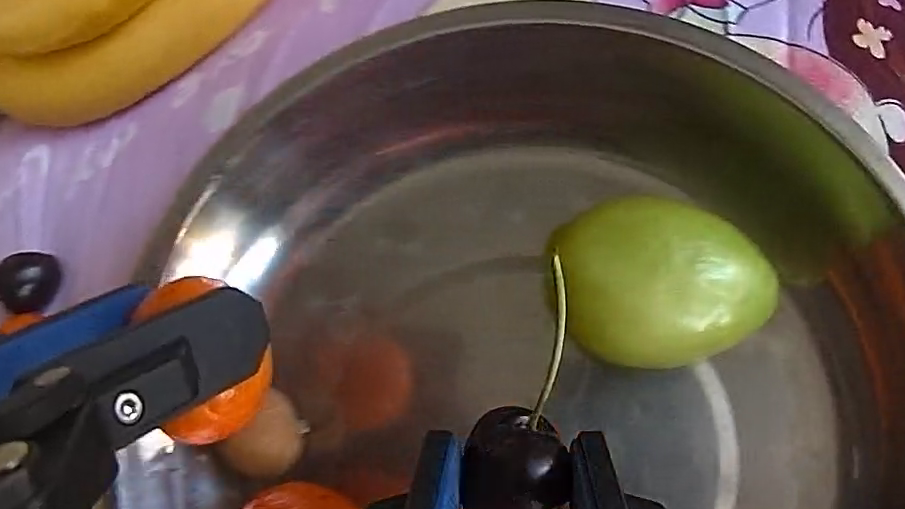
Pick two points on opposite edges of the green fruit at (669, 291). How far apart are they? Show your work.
True size ≈ 3.8 cm
Opposite edges: (651, 197), (684, 365)
Size in pixels = √((684 - 651)² + (365 - 197)²) = 171 px
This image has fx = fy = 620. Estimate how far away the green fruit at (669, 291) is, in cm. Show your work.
Distance = focal length × true size / size in pixels = 620 × 3.8 / 171 = 13.8 cm
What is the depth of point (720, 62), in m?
0.135
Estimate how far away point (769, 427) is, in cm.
14.8
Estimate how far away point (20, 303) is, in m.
0.186
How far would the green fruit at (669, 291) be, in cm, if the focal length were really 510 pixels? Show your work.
Distance = focal length × true size / size in pixels = 510 × 3.8 / 171 = 11.3 cm
